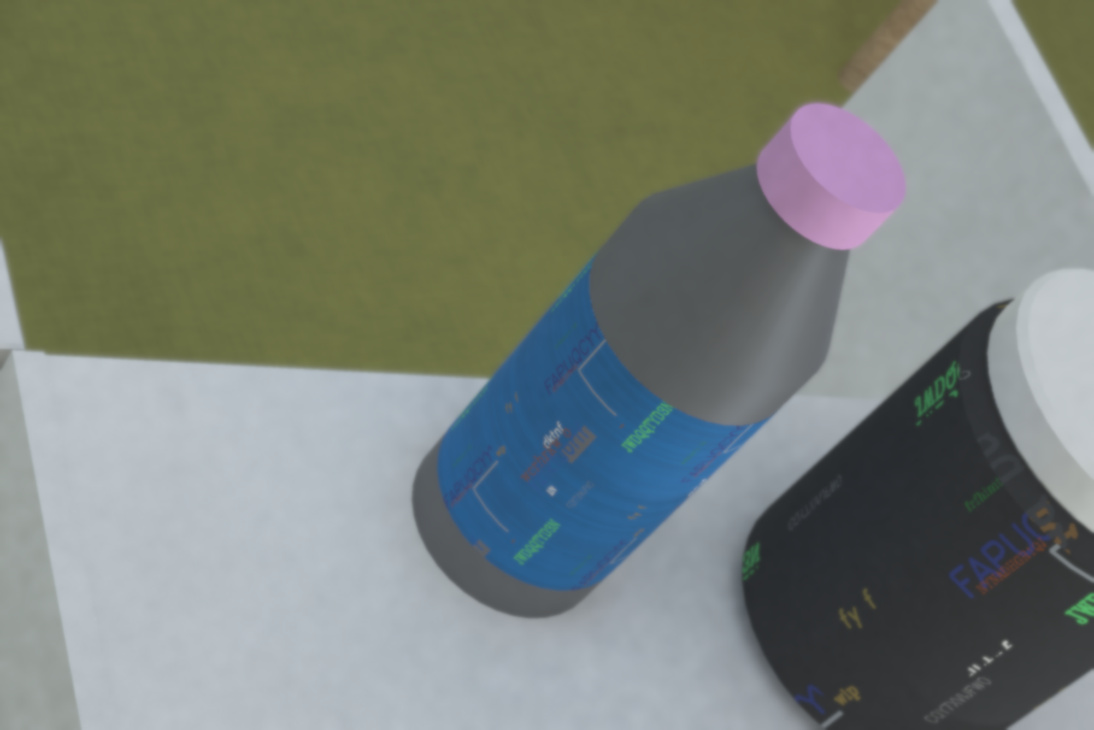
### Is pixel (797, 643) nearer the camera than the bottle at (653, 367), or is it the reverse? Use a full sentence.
In this photo, of pixel (797, 643) and the bottle at (653, 367), the one closer to the camera is the bottle at (653, 367).

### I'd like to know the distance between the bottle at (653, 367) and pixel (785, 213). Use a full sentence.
The vector from the bottle at (653, 367) to pixel (785, 213) has a length of 4.7 cm.

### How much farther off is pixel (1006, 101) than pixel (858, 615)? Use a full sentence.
With pixel (858, 615) set to zero depth, pixel (1006, 101) sits at 30.2 cm.

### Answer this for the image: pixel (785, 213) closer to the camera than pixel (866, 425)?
Yes.

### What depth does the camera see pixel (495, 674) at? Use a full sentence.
Pixel (495, 674) has a depth from the camera of 51.9 cm.

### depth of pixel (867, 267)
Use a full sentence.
In camera coordinates, pixel (867, 267) has a depth of 90.0 cm.

